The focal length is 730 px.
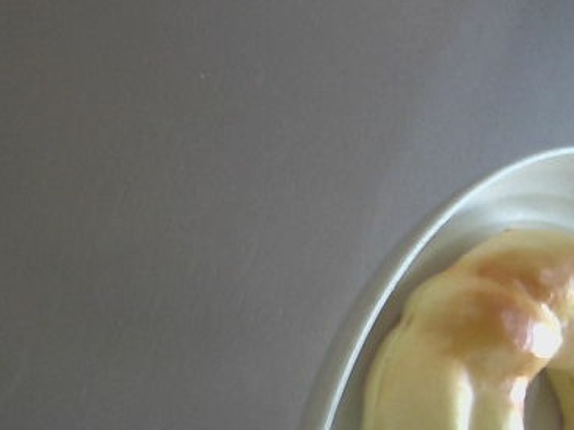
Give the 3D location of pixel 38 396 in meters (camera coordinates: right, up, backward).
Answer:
(-0.101, -0.073, -0.290)

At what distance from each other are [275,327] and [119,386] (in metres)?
0.075

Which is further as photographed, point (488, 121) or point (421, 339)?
point (488, 121)

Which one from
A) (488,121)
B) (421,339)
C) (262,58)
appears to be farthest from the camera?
(488,121)

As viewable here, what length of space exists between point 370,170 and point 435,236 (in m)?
0.167

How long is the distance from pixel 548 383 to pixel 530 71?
9.57 inches

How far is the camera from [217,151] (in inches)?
12.41

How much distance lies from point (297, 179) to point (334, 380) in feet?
0.578

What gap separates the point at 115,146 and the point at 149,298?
6.6cm

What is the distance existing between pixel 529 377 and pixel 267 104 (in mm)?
192

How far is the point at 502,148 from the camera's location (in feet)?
1.278

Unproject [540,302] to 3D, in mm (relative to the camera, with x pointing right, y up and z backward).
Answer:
(55, -19, -165)

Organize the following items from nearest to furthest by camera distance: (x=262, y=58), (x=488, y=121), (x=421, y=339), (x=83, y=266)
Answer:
(x=421, y=339)
(x=83, y=266)
(x=262, y=58)
(x=488, y=121)

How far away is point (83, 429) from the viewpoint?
30.0cm

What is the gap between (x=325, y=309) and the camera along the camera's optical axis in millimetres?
350

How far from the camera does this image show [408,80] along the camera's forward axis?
0.358m

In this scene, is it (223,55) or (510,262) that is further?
(223,55)

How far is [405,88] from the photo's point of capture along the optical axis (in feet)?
1.173

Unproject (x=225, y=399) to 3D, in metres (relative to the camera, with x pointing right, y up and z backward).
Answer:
(-0.028, -0.083, -0.330)

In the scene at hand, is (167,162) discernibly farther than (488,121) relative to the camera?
No

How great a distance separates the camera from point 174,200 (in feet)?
1.013

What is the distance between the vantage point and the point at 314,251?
1.127ft

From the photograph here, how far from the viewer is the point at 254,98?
321mm
